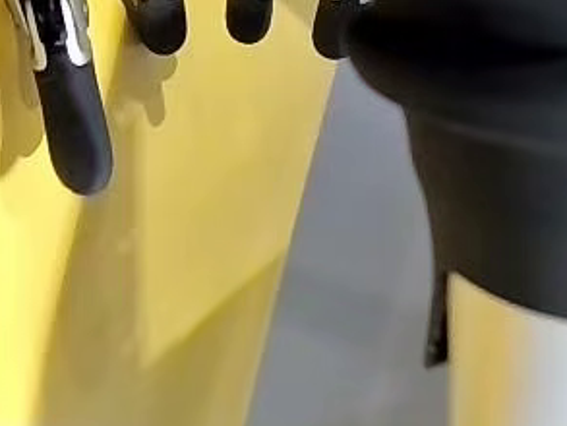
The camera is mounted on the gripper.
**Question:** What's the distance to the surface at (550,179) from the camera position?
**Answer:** Roughly 5.6 centimetres.

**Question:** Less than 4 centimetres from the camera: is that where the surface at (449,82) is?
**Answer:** No.

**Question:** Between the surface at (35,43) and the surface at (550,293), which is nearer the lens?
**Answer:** The surface at (550,293).

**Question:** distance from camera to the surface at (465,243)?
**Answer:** Roughly 6.5 centimetres.

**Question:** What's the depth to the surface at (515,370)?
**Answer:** Roughly 6.8 centimetres.

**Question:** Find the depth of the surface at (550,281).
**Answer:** Roughly 6.2 centimetres.

